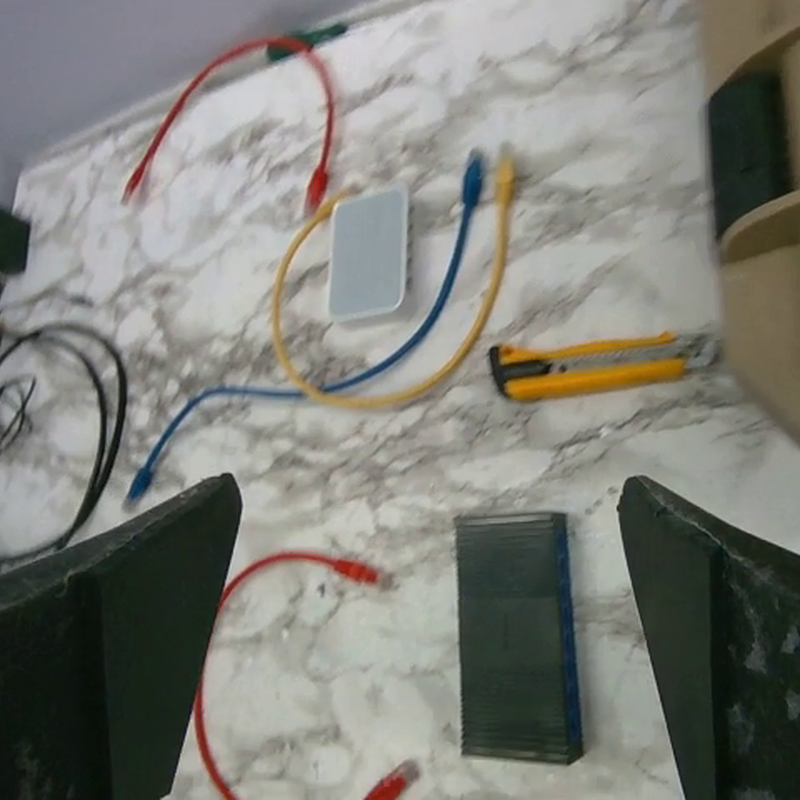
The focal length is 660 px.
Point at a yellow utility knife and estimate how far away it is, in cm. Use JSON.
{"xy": [589, 367], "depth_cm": 41.0}
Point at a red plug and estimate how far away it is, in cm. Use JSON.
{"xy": [404, 775], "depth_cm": 42.1}
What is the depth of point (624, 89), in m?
0.457
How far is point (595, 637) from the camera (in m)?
0.386
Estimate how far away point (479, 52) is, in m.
0.524
